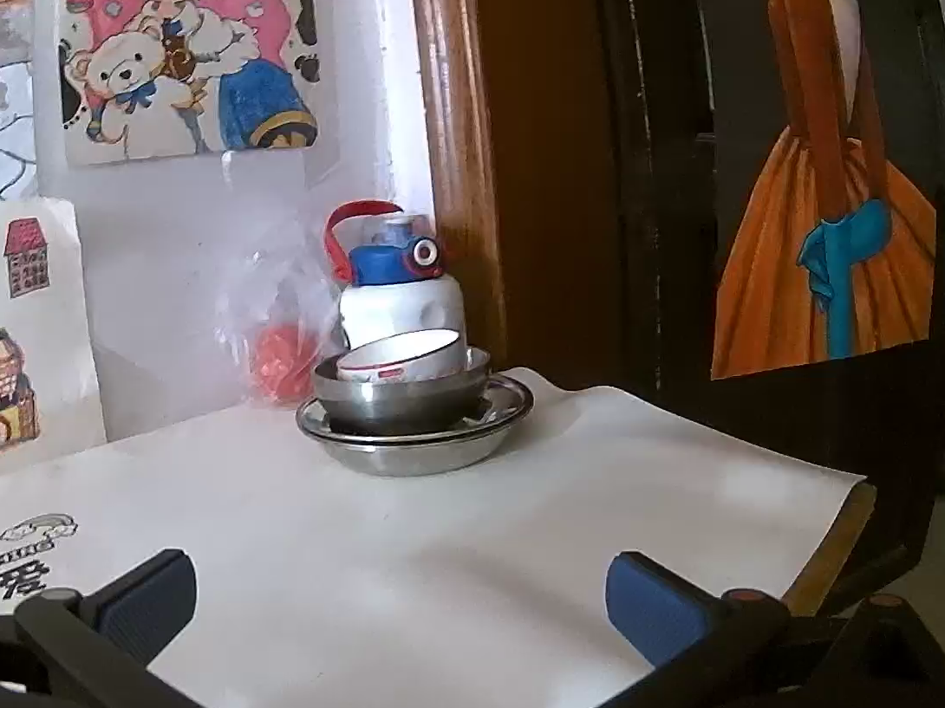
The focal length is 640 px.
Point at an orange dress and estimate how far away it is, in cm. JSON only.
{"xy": [819, 172], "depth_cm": 74.3}
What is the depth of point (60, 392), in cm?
49.0
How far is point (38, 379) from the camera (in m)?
0.478
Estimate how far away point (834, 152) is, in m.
0.741
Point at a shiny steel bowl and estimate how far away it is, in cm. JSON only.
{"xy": [357, 406], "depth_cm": 41.1}
